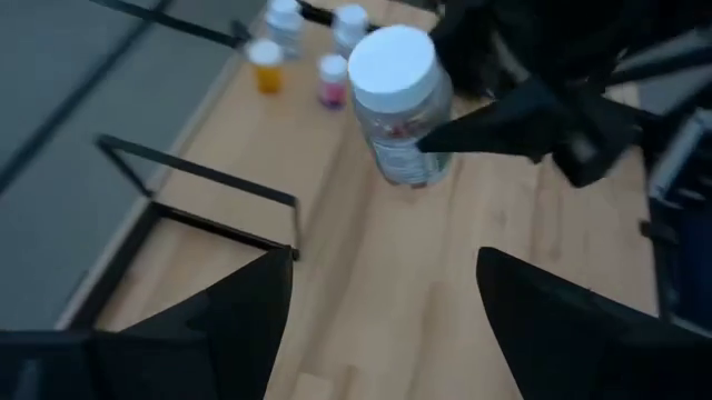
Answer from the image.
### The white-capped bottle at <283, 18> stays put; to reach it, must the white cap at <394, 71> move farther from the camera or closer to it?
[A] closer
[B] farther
[B]

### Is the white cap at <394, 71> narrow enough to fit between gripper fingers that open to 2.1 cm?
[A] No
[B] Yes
[A]

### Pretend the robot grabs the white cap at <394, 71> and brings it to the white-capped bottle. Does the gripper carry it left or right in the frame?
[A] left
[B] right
[A]

